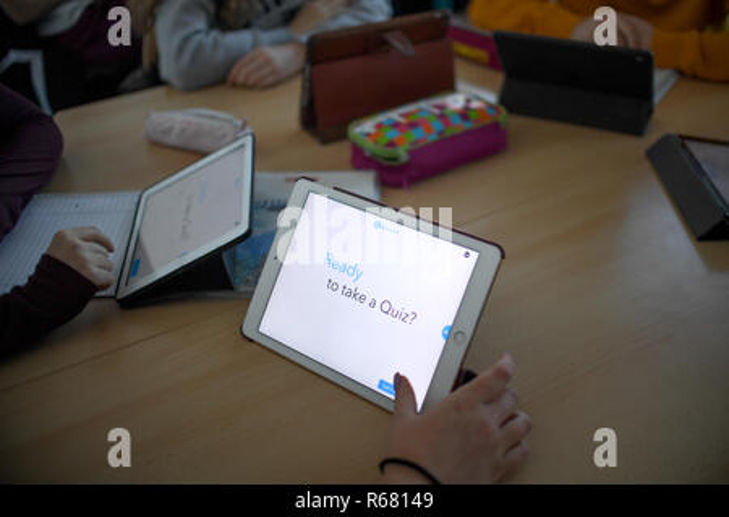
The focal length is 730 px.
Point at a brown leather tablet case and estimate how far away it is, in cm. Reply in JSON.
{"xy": [373, 70], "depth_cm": 109.8}
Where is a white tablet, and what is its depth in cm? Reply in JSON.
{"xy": [370, 294], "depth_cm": 75.8}
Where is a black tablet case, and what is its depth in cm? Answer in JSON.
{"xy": [577, 81], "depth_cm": 111.7}
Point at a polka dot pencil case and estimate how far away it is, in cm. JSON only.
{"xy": [428, 136], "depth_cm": 101.5}
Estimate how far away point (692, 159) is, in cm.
97.0
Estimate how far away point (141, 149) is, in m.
1.124
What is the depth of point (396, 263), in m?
0.753
